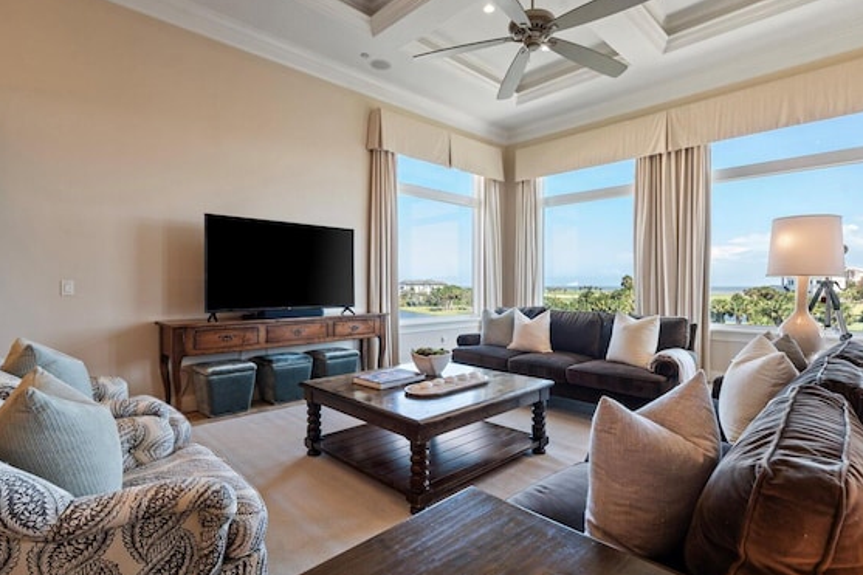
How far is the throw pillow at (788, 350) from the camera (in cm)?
232.8
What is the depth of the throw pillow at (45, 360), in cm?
199.1
